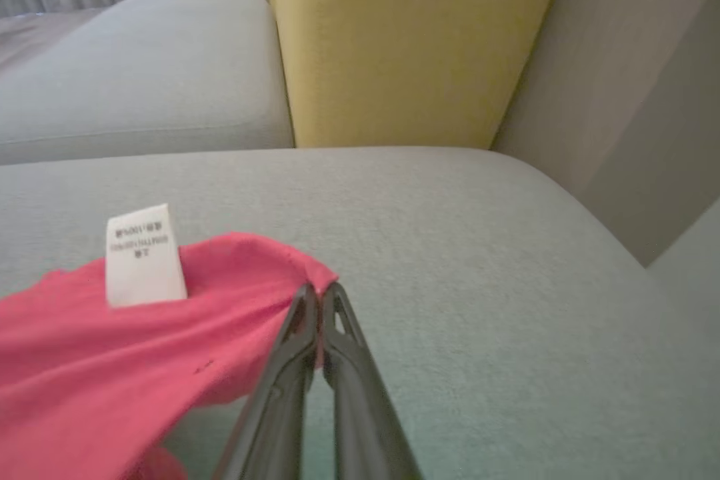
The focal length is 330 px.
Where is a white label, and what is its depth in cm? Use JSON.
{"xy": [142, 257], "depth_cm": 11.0}
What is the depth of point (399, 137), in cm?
47.2
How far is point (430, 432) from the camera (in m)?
0.168
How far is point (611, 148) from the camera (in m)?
0.351
